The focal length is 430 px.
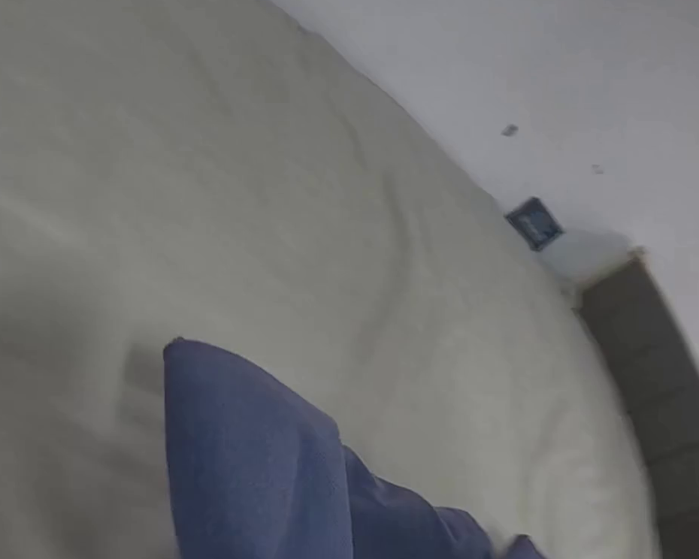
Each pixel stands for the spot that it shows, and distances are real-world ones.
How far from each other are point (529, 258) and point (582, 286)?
402 mm

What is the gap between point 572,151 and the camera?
114.9cm

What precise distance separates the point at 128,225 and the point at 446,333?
0.32 metres

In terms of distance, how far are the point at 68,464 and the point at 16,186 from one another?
0.15 metres

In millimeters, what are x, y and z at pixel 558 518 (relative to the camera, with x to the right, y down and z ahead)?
(283, 274, 454)

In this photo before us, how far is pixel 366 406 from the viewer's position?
28.2 centimetres

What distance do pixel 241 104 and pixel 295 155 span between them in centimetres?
7.3

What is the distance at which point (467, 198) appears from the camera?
0.91m

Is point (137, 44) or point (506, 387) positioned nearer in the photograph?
point (137, 44)

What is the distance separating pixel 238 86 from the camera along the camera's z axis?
1.380 feet

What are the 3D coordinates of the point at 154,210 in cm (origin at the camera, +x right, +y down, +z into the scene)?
(-11.2, -4.6, 23.8)

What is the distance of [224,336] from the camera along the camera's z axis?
224mm

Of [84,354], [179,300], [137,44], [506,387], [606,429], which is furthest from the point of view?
[606,429]

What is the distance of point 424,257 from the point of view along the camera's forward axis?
504mm

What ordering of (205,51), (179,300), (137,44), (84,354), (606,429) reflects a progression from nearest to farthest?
(84,354) < (179,300) < (137,44) < (205,51) < (606,429)

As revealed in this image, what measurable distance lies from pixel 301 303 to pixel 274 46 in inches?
19.74

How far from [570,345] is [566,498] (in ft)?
1.64

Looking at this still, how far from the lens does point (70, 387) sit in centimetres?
14.7

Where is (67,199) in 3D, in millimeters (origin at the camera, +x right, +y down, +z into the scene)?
(-146, -52, 197)

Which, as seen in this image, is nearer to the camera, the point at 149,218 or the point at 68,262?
the point at 68,262

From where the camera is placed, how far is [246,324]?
0.790 feet

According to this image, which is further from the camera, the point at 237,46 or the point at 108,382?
the point at 237,46

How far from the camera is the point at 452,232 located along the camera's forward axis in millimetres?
653
